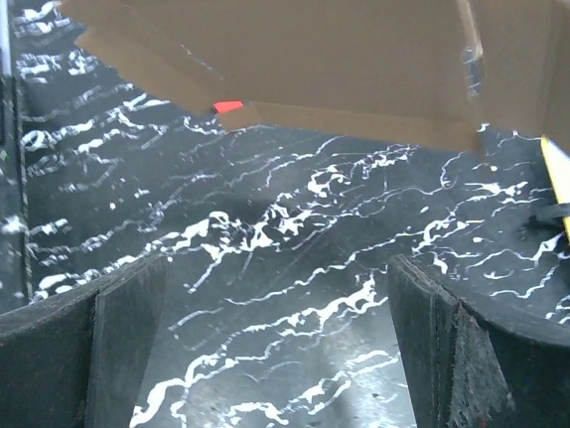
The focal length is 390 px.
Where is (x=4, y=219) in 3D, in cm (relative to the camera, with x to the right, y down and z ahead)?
(-31.7, 0.7, 44.6)

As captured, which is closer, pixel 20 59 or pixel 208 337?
pixel 208 337

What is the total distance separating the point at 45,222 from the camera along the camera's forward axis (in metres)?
0.44

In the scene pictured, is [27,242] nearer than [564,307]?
No

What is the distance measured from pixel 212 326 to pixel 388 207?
21.5cm

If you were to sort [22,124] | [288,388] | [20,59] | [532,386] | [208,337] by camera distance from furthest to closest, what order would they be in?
1. [20,59]
2. [22,124]
3. [208,337]
4. [288,388]
5. [532,386]

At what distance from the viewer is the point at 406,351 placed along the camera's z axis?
0.404 feet

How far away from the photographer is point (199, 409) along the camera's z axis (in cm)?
33.8

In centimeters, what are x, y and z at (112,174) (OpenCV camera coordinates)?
(-20.1, -4.6, 45.9)

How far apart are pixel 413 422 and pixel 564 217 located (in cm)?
23.3

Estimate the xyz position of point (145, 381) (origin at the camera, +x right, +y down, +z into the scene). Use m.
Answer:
(-0.126, 0.152, 0.352)

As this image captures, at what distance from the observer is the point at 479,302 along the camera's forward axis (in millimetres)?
91

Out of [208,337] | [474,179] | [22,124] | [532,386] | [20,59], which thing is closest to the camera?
[532,386]

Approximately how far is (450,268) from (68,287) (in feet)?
1.26

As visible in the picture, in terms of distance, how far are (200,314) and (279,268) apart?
0.289 ft

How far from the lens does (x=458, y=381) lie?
0.291 feet

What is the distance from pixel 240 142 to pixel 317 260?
0.17 m

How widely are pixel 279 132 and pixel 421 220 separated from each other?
0.19 metres

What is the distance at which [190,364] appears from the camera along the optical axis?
35.5 cm

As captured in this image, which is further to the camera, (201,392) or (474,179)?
(474,179)

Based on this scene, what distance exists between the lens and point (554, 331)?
0.230 ft

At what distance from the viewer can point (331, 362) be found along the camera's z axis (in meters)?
0.35

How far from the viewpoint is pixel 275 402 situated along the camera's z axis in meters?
0.34
